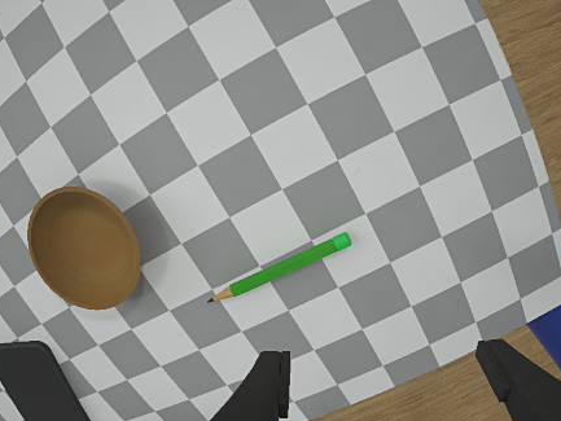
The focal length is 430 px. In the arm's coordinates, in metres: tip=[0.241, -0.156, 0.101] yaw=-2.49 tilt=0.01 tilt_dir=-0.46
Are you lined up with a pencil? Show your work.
Pencil: at (285, 267)
Going straight down, the gripper lands at: (348, 212)
Gap right in the picture ~ -0.037 m
Gap up in the picture ~ -0.031 m
Picture right, in the arm's axes = (cos(yaw), sin(yaw)) = (cos(-2.49), sin(-2.49)) = (-0.795, -0.606)
Picture up, in the arm's axes = (-sin(yaw), cos(yaw)) = (0.606, -0.795)
Move = gap right * picture right + gap up * picture up = -0.037 * (-0.795, -0.606) + (-0.031) * (0.606, -0.795) = (0.011, 0.047) m
Target = tip + move = (0.241, -0.156) + (0.011, 0.047) = (0.252, -0.109) m
Length of the move = sqrt(0.011**2 + 0.047**2) = 0.048 m
Lined up (within 0.02 m)? 0.048 >= 0.02, so no
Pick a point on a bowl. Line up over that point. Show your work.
Bowl: at (83, 248)
Going straight down, the gripper lands at: (348, 212)
Gap right in the picture ~ -0.170 m
Gap up in the picture ~ -0.019 m
Picture right, in the arm's axes = (cos(yaw), sin(yaw)) = (cos(-2.49), sin(-2.49)) = (-0.795, -0.606)
Picture up, in the arm's axes = (-sin(yaw), cos(yaw)) = (0.606, -0.795)
Move = gap right * picture right + gap up * picture up = -0.170 * (-0.795, -0.606) + (-0.019) * (0.606, -0.795) = (0.124, 0.118) m
Target = tip + move = (0.241, -0.156) + (0.124, 0.118) = (0.365, -0.038) m
Length of the move = sqrt(0.124**2 + 0.118**2) = 0.171 m
Lined up to begin with (within 0.02 m)? 0.171 >= 0.02, so no
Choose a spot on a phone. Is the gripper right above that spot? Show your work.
Phone: at (48, 403)
Going straight down, the gripper lands at: (348, 212)
Gap right in the picture ~ -0.249 m
Gap up in the picture ~ -0.161 m
Picture right, in the arm's axes = (cos(yaw), sin(yaw)) = (cos(-2.49), sin(-2.49)) = (-0.795, -0.606)
Picture up, in the arm's axes = (-sin(yaw), cos(yaw)) = (0.606, -0.795)
Move = gap right * picture right + gap up * picture up = -0.249 * (-0.795, -0.606) + (-0.161) * (0.606, -0.795) = (0.100, 0.279) m
Target = tip + move = (0.241, -0.156) + (0.100, 0.279) = (0.341, 0.123) m
Length of the move = sqrt(0.100**2 + 0.279**2) = 0.296 m
Lined up (within 0.02 m)? 0.296 >= 0.02, so no
